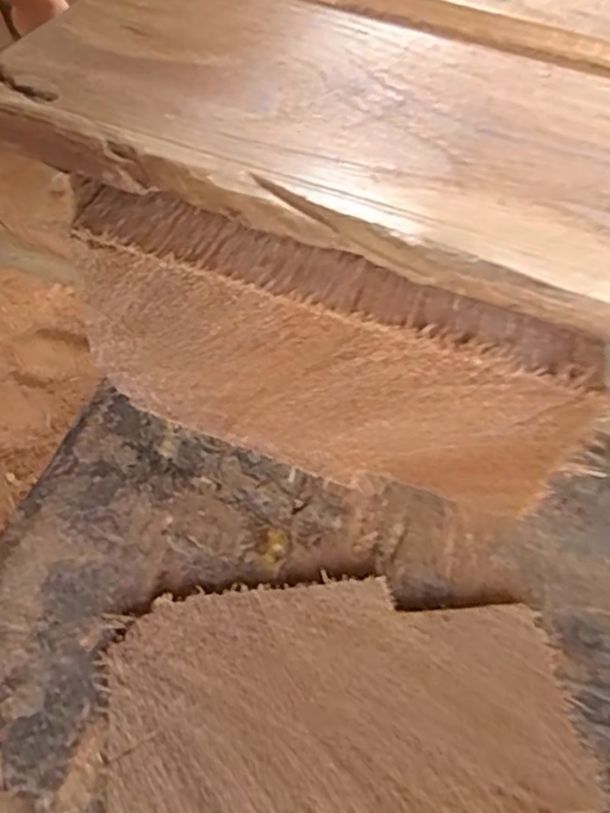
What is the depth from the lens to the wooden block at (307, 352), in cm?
15.3
